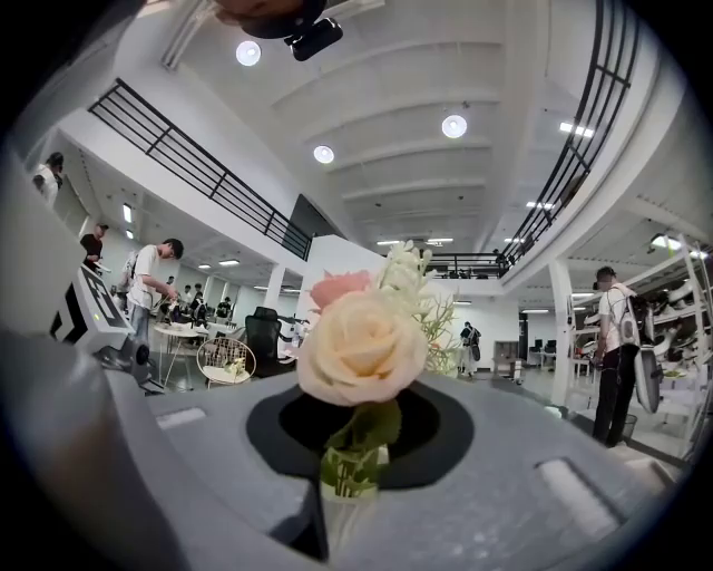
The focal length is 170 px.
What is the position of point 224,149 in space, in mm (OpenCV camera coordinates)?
(-3170, -3055, 2691)

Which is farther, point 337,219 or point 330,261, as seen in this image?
point 337,219

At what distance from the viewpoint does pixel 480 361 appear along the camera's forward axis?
455.2 cm

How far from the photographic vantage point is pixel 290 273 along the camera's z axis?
5.029m

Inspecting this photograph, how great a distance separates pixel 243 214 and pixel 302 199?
2.474m

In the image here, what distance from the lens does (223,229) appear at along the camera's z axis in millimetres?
2832

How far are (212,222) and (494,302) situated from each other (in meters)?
8.061

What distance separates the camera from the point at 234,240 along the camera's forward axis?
310.5cm

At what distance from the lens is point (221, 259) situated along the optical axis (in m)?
4.937

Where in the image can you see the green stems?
(350, 470)

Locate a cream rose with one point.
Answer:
(362,346)

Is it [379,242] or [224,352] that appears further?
[379,242]

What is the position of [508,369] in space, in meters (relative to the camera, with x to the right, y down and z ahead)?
(4.801, 2.880, 4.040)

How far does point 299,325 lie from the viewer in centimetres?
385.8

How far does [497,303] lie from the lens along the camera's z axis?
482.1cm

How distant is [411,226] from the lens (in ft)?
25.261

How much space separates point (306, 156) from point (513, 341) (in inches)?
370.00

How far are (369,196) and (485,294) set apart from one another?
5.562 metres

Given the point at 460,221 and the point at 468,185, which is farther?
the point at 460,221
